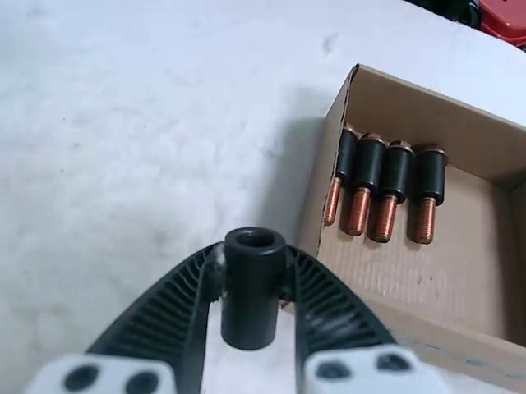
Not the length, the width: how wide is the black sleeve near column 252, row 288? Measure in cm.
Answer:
Around 1.9 cm
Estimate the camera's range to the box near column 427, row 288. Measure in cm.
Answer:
Around 21.9 cm
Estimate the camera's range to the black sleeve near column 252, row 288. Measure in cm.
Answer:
Around 12.5 cm
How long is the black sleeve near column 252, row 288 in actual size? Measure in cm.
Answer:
Around 4.5 cm
